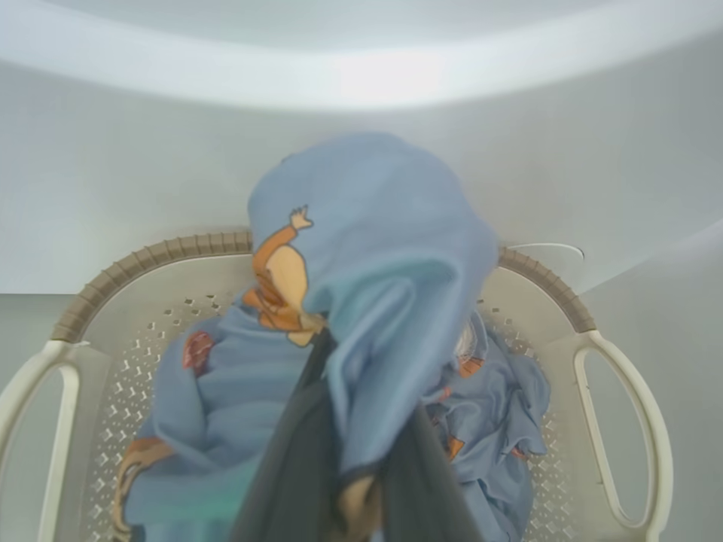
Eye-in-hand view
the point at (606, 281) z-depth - 39.8 cm
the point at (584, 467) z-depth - 19.5 cm
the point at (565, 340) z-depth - 22.6 cm
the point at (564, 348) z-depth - 22.5 cm
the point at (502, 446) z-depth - 22.1 cm
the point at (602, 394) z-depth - 35.8 cm
